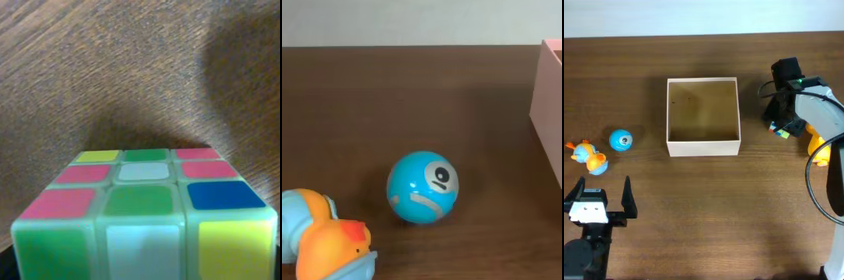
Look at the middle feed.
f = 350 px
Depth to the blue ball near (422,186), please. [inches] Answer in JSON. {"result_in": 10.2}
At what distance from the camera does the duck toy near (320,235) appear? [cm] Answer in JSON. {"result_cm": 22.0}
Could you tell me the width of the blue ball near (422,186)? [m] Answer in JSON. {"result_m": 0.056}
